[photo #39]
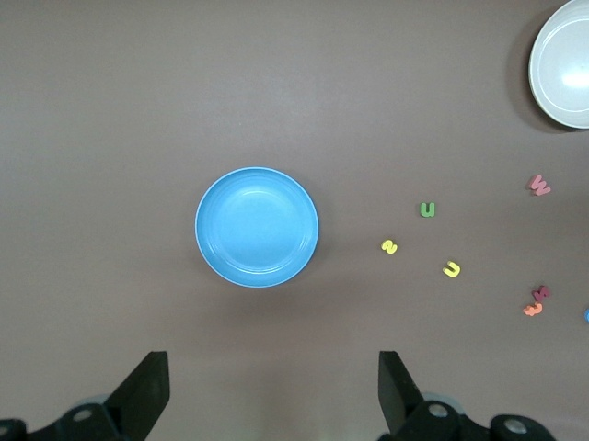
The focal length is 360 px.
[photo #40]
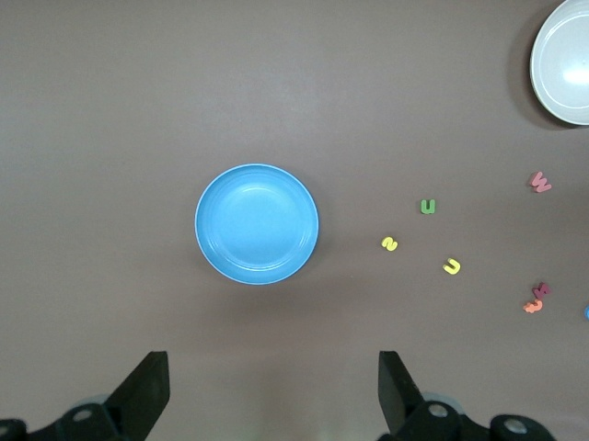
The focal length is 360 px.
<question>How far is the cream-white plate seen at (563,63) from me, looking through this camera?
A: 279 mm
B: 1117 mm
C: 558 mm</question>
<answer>C</answer>
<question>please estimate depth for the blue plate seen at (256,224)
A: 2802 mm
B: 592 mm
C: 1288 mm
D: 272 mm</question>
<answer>B</answer>
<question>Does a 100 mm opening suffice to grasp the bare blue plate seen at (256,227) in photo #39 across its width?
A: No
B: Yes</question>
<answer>A</answer>
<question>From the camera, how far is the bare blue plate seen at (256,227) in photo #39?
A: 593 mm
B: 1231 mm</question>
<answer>A</answer>
